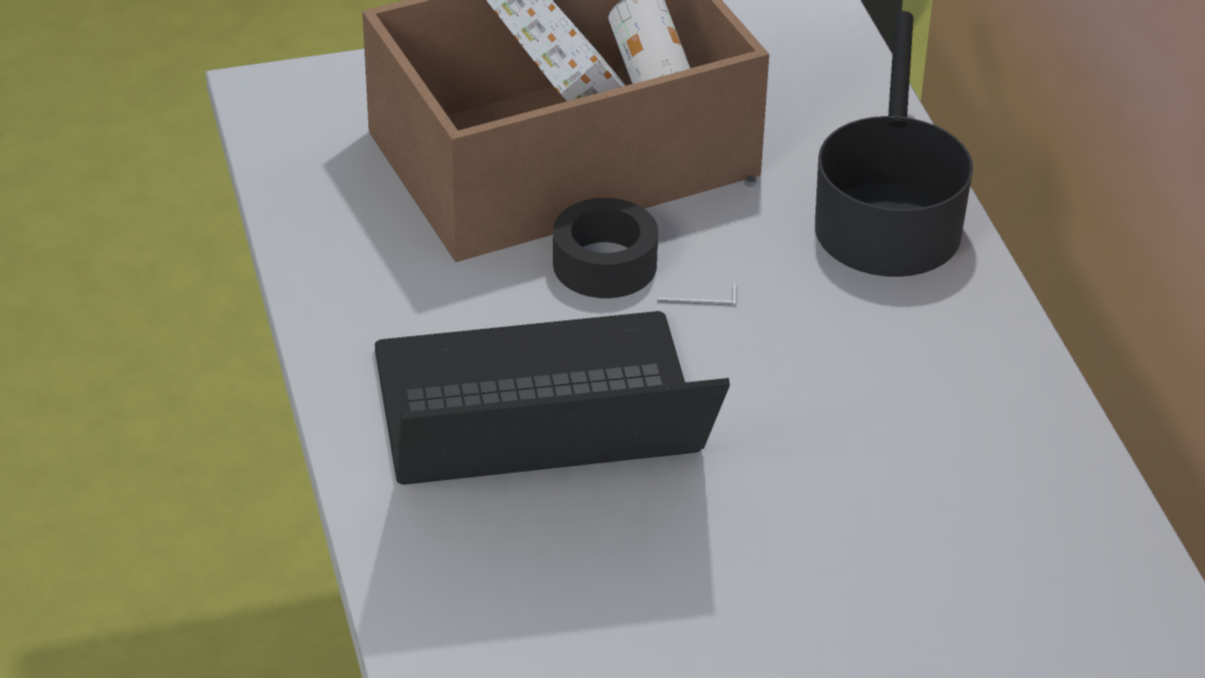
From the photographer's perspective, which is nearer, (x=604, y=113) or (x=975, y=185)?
(x=604, y=113)

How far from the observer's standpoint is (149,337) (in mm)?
4041

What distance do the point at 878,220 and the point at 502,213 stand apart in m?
0.410

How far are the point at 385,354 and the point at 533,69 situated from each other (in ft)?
1.643

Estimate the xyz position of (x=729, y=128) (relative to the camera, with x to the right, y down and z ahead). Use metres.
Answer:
(0.142, -0.236, 2.999)

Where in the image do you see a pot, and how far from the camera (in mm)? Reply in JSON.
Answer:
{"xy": [892, 180], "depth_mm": 3052}

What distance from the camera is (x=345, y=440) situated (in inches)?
107.47

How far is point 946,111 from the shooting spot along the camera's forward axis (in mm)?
3454

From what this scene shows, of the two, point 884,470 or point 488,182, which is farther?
point 488,182

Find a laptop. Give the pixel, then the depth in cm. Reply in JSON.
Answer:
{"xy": [547, 420], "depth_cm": 255.9}

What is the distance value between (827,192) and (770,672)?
632mm

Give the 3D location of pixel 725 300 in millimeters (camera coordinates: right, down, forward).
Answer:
(133, -41, 2895)

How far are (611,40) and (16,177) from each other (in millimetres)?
1498

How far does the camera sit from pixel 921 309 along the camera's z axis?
114.05 inches

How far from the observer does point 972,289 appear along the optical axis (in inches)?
115.08

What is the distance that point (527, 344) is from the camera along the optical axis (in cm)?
282.6

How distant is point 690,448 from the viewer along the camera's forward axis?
2.711 m

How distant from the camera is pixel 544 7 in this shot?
2979mm
